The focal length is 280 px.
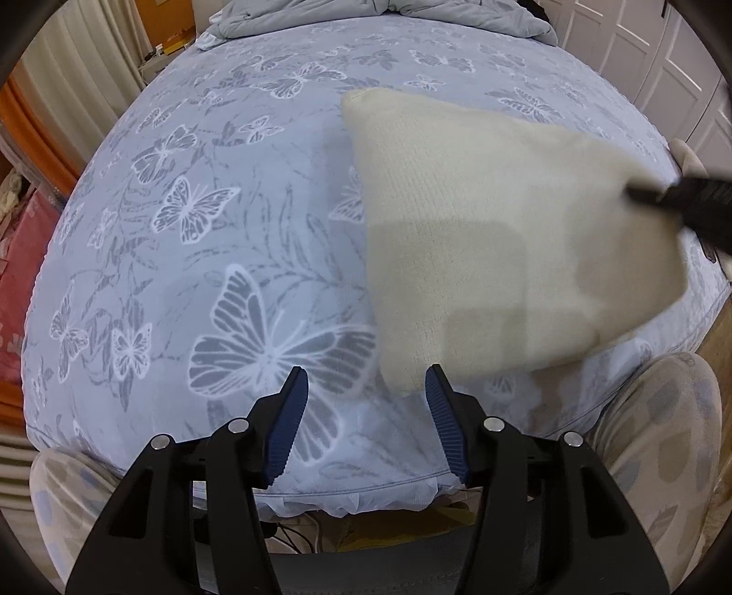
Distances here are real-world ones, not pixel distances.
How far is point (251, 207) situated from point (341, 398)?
0.634 ft

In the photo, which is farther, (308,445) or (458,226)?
(308,445)

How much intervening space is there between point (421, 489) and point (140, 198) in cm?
44.9

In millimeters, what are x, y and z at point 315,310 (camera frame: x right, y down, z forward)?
(-37, 9, 207)

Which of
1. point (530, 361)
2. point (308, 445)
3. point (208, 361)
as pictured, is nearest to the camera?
point (530, 361)

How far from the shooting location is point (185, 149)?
0.988 feet

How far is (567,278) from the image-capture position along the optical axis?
0.473ft

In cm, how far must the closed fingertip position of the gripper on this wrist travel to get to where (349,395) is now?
6.2

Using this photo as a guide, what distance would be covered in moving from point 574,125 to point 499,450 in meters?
0.539

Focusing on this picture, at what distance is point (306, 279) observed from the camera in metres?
0.217

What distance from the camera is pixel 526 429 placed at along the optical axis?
0.170 meters

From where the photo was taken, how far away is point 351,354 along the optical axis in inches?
7.63

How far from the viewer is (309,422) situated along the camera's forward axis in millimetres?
177

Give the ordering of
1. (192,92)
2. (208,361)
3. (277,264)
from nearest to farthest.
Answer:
1. (208,361)
2. (277,264)
3. (192,92)

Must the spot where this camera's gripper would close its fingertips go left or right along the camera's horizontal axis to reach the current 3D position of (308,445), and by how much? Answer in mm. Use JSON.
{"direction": "left", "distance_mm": 39}

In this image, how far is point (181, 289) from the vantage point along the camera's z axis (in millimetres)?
217

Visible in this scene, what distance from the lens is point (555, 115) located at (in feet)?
1.063

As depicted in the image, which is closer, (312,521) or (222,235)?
(222,235)

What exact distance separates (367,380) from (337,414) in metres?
0.031

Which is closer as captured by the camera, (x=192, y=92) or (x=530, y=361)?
(x=530, y=361)

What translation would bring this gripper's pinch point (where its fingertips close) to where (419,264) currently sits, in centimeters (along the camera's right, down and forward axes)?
(2.9, -5.2, 1.5)

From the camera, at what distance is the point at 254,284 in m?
0.217

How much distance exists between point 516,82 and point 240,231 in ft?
1.845

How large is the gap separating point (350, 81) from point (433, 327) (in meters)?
0.418

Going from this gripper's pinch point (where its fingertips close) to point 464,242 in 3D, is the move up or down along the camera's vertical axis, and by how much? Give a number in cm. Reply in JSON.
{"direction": "up", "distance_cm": 6.5}

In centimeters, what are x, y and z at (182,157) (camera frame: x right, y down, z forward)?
(-25.3, -19.4, 29.4)

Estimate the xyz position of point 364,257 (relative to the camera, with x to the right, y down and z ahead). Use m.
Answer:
(-0.001, -0.032, 0.224)
